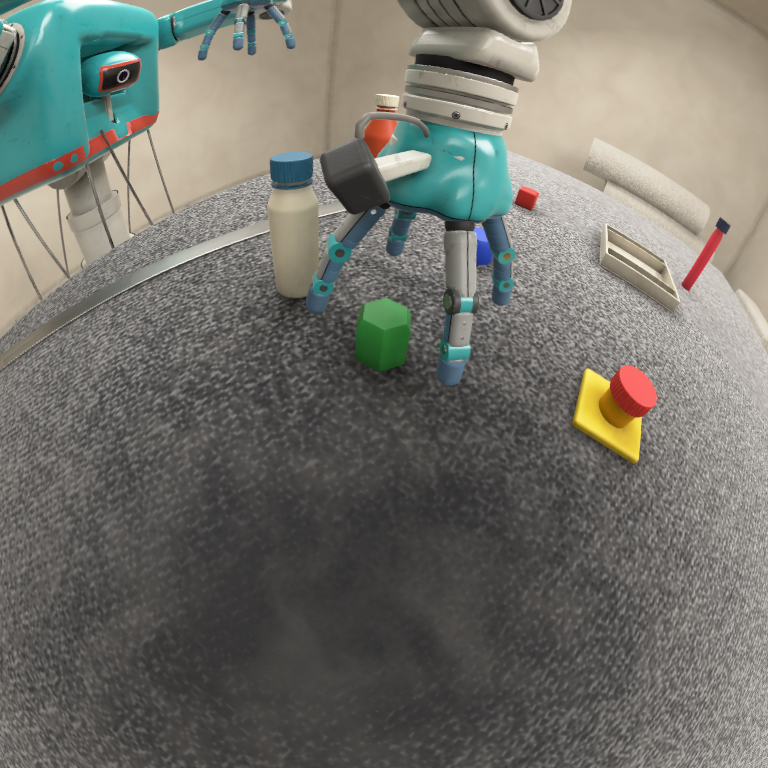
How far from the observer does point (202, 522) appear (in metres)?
0.150

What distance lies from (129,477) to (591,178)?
298.3cm

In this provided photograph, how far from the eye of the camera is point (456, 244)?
0.155 metres

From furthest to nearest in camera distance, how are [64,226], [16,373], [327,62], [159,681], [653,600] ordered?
[327,62]
[64,226]
[16,373]
[653,600]
[159,681]

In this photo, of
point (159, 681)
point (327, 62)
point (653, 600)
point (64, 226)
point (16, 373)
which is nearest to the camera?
point (159, 681)

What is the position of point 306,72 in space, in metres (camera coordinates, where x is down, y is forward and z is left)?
(-2.923, 2.072, 0.727)

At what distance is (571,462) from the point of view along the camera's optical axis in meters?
0.196

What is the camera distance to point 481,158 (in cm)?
13.0

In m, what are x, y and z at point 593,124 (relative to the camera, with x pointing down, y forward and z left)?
(-1.930, 1.571, -1.558)

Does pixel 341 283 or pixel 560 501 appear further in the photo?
pixel 341 283

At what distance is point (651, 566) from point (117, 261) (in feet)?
1.942

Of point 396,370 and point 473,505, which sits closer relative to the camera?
point 473,505

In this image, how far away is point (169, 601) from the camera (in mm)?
120

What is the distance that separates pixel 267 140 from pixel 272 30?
1.096 metres

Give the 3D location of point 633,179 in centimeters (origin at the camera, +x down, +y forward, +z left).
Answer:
(-127.4, 136.8, -155.4)

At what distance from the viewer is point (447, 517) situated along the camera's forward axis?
0.169 m

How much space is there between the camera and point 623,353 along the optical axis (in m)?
0.275

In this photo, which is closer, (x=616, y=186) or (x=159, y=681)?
(x=159, y=681)

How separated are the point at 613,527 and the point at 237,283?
0.356 meters

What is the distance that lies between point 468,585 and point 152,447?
0.661ft

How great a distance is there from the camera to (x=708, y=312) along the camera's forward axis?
403 millimetres

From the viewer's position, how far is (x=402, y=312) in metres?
0.211

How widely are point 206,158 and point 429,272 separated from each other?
2779 millimetres
